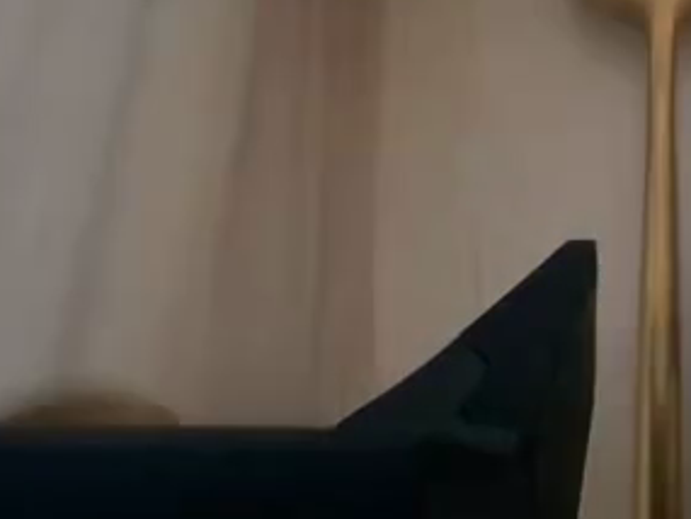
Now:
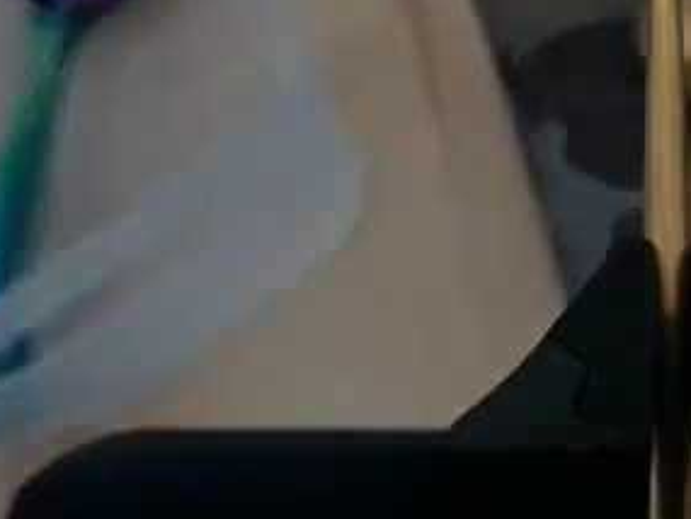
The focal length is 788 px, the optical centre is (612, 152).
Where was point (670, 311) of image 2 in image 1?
on the gripper
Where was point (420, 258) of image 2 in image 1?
out of view
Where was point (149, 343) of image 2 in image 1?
out of view
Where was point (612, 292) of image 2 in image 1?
on the gripper
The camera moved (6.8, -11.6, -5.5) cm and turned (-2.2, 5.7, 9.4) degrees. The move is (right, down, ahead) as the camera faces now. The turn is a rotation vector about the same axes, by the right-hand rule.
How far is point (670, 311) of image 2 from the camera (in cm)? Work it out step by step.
Same point in image 1: it moves with the camera, so can't triangulate
Depth ~ 9.8 cm
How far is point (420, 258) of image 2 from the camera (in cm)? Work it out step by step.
Same point in image 1: out of view, so can't triangulate
Depth ~ 23.9 cm
